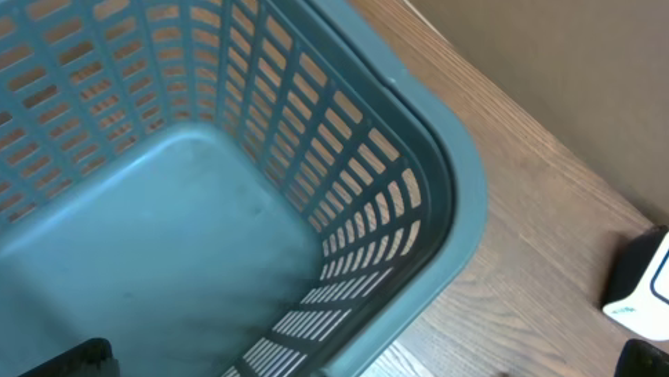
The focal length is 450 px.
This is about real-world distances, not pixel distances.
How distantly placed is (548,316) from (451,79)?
1.118ft

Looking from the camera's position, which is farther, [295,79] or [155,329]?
[155,329]

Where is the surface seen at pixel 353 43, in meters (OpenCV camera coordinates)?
(0.011, -0.085, 0.267)

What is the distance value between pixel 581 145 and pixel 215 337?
548mm

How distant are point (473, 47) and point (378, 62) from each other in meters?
0.443

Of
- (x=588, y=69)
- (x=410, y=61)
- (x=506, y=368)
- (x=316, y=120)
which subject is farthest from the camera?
(x=410, y=61)

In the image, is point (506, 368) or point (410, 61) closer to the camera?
point (506, 368)

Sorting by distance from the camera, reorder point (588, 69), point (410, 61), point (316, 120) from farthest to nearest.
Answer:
point (410, 61)
point (588, 69)
point (316, 120)

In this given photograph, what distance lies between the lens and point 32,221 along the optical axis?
16.75 inches

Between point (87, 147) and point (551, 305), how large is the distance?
546 mm

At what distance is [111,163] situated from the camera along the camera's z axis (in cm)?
45.2

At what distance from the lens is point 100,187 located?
0.454 metres

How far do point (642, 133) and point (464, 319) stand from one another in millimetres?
329

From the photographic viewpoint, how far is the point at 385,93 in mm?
267

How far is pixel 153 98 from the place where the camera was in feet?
1.401

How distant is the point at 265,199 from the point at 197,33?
180mm

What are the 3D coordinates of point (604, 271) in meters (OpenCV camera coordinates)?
(0.361, 0.110, 0.582)

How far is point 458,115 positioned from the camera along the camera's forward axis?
614 mm

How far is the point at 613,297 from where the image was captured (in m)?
0.546

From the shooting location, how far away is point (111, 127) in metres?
0.415

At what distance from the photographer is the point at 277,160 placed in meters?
0.445

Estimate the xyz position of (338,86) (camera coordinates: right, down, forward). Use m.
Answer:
(0.003, -0.067, 0.296)
